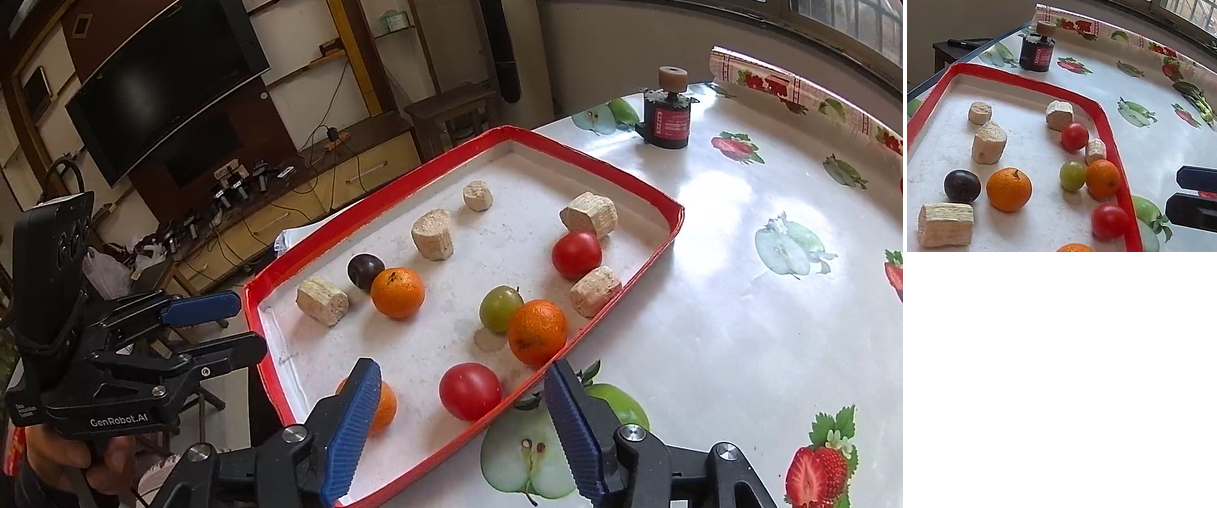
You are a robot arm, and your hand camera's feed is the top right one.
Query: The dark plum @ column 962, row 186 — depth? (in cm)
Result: Around 19.1 centimeters.
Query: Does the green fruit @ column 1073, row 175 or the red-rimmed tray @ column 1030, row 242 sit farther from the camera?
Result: The green fruit is farther.
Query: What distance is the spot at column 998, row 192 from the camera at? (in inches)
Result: Roughly 7.7 inches.
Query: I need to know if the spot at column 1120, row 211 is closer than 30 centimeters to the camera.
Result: Yes.
